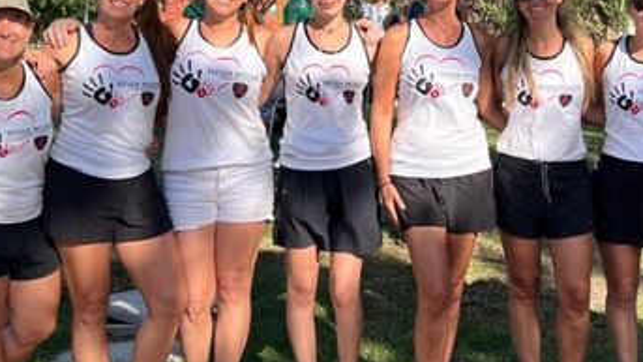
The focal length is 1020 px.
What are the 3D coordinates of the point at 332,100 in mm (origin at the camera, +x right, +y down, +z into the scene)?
(48, -327, 4128)

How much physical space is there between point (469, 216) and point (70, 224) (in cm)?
152

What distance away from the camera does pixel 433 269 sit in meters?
4.08

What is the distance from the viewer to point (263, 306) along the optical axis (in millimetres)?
6160

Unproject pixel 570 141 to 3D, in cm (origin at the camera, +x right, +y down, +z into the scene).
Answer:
(102, -16, 408)

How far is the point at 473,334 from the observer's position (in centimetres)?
556

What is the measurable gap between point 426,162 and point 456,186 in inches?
6.1

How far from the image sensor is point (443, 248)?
161 inches

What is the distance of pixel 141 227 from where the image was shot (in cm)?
399

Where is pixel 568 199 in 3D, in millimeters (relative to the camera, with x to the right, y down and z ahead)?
(1004, 78, 4053)

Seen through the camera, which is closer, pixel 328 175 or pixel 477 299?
pixel 328 175

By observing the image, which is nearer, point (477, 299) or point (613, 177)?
point (613, 177)

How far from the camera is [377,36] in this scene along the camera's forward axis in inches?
170

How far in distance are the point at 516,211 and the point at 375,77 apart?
79cm

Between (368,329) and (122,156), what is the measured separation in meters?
2.23

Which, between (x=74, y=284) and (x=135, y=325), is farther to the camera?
(x=135, y=325)

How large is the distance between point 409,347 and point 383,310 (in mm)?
699

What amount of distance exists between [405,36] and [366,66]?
216 millimetres

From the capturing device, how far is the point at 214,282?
428 cm

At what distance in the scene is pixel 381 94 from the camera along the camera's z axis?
4.08 metres

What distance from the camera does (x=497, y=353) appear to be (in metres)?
5.28
